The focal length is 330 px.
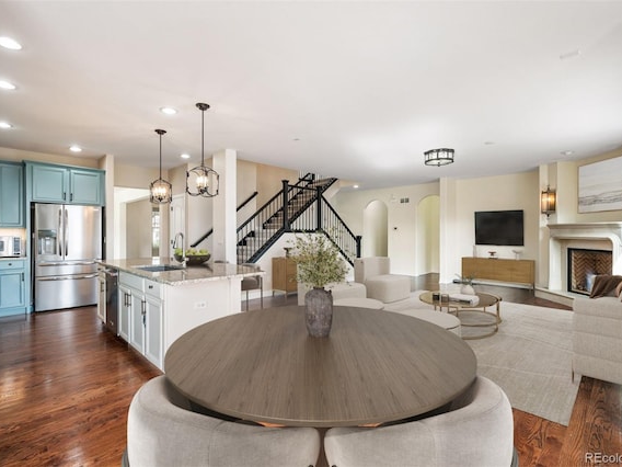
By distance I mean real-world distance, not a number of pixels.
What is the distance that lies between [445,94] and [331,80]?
1.20 m

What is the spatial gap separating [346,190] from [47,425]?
9.39 metres

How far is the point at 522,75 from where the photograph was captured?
2.93m

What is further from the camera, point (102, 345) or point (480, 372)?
point (102, 345)

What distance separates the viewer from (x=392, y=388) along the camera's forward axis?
3.14 ft

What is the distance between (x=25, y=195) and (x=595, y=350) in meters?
7.21

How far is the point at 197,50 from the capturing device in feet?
8.15

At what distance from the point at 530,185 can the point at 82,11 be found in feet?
27.3

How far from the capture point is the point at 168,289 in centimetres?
285

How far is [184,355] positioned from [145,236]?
916 centimetres

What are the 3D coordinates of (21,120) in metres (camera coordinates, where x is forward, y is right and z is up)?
(3.95, -3.49, 1.37)

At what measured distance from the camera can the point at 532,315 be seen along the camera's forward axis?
4.91 m

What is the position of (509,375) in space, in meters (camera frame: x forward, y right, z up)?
(2.90, 1.71, -1.22)

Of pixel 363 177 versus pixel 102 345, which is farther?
pixel 363 177

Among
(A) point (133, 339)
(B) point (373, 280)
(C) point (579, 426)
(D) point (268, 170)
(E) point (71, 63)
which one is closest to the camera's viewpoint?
(C) point (579, 426)

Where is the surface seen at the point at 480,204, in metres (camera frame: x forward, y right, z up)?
(8.28, 4.17, 0.72)

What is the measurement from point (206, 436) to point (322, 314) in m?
0.70

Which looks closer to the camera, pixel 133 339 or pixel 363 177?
pixel 133 339

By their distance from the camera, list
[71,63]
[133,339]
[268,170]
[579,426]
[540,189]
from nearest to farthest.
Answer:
[579,426] < [71,63] < [133,339] < [540,189] < [268,170]

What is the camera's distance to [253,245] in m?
7.26

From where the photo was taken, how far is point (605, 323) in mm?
2592

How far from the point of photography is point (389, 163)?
6.54 metres

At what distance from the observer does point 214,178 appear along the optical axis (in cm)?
586
